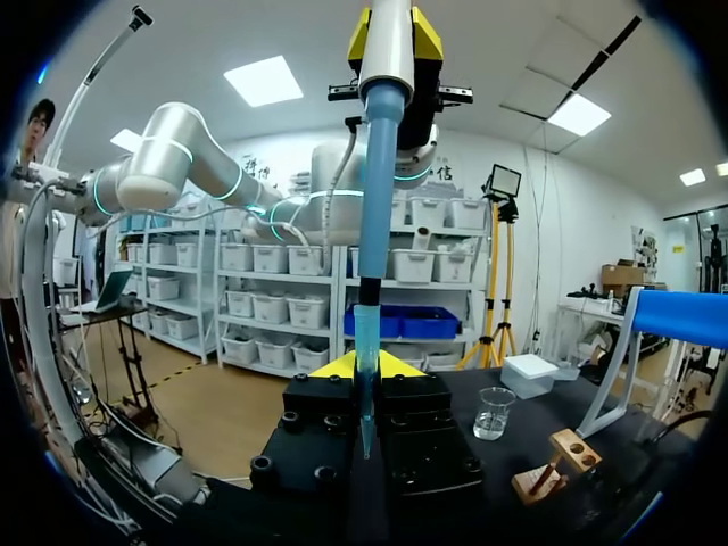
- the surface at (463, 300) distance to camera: 2.24 m
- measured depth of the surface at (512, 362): 0.48 m
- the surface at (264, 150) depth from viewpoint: 2.44 m
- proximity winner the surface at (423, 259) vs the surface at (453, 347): the surface at (423, 259)
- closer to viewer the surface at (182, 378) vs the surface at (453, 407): the surface at (453, 407)
